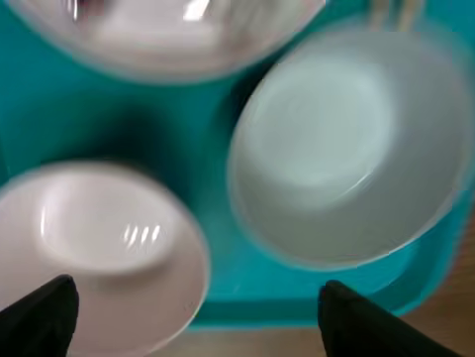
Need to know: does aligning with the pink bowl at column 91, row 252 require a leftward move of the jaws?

yes

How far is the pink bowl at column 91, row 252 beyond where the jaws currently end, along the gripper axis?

97 mm more.

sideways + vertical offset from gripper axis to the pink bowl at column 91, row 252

The gripper should go 70 mm to the left and 63 mm down.

